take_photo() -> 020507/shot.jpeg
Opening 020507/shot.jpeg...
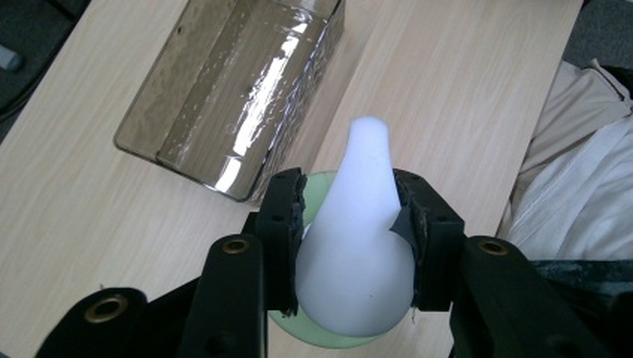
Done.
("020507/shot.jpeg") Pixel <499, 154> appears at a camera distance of 0.38 m.
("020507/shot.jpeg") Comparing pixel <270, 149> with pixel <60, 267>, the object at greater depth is pixel <60, 267>.
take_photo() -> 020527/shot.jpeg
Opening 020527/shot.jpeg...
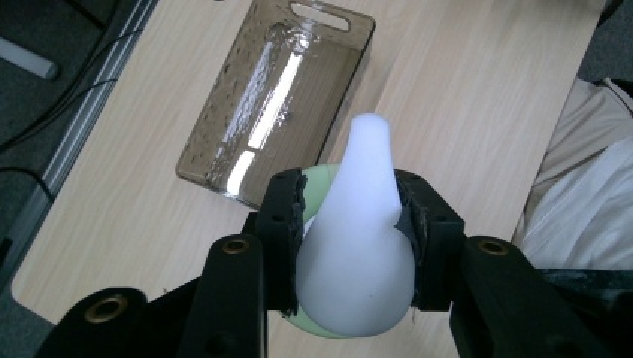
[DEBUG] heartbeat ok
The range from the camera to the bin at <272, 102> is 0.46 m.
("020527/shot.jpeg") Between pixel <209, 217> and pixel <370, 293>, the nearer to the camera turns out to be pixel <370, 293>.
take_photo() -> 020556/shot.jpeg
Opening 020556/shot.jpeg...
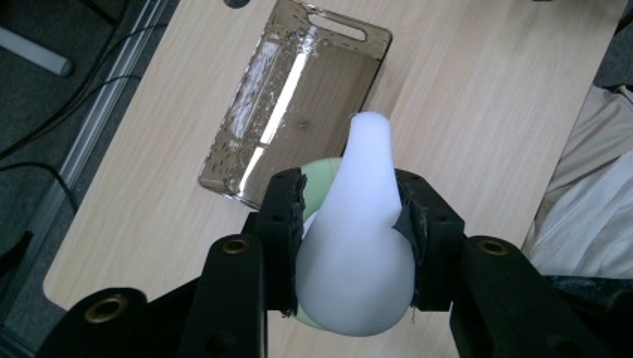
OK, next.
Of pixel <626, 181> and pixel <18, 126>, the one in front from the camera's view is pixel <626, 181>.
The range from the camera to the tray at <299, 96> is 0.47 m.
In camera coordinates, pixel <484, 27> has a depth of 0.45 m.
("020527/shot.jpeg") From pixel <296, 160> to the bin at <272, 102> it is 0.09 m.
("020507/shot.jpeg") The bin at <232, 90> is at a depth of 0.41 m.
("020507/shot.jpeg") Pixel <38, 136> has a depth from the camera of 0.42 m.
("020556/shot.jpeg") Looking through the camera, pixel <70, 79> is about 1.23 m away.
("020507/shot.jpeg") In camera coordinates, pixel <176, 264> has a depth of 0.38 m.
